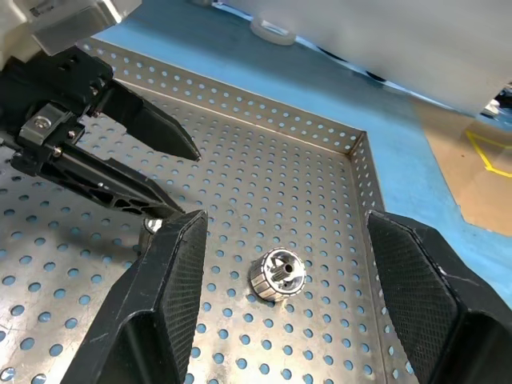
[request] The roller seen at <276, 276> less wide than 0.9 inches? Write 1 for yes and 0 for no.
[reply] 0
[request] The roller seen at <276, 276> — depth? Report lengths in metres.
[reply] About 0.22 metres from the camera.
